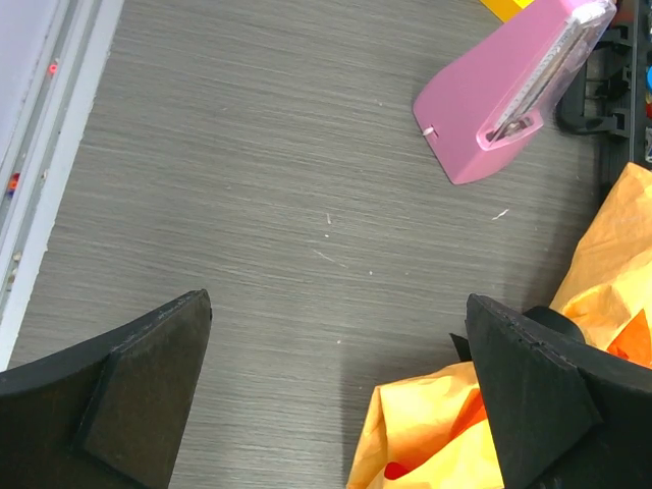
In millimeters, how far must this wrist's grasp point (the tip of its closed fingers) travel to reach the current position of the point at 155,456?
69

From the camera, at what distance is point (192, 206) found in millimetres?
423

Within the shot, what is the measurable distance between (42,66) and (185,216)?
0.704ft

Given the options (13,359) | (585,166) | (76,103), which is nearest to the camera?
(13,359)

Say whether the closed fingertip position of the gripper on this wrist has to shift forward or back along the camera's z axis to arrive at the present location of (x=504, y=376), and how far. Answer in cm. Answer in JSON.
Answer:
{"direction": "back", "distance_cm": 3.8}

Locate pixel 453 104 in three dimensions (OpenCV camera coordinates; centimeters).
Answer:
(12.4, -13.6, 42.0)

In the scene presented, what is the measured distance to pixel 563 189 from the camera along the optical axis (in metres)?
0.484

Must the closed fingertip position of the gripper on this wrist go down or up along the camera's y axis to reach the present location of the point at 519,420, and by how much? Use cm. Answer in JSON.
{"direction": "down", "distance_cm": 2.3}

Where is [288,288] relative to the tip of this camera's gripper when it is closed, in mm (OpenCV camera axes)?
(-38, 23, 266)

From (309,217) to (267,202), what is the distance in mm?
43

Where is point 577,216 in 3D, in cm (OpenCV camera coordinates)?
(28.1, -3.1, 47.8)

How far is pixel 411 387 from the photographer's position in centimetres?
31.0

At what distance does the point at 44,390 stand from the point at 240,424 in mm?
340

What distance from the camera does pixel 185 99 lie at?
449 millimetres

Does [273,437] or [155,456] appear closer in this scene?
[155,456]

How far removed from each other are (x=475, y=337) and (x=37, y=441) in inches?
4.48

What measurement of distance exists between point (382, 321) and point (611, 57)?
42.0 centimetres

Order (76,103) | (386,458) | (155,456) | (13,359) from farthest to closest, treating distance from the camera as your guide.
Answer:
(76,103) > (13,359) > (386,458) > (155,456)

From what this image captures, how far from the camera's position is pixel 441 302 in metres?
0.432

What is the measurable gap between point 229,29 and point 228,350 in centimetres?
33.7

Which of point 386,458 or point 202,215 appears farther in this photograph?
point 202,215

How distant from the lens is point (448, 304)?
43.2 cm

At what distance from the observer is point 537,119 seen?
424mm

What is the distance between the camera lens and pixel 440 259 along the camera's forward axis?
1.454 ft

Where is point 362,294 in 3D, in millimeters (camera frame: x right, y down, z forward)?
(35, 48, 423)

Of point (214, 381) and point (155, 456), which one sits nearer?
point (155, 456)

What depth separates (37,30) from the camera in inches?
17.69
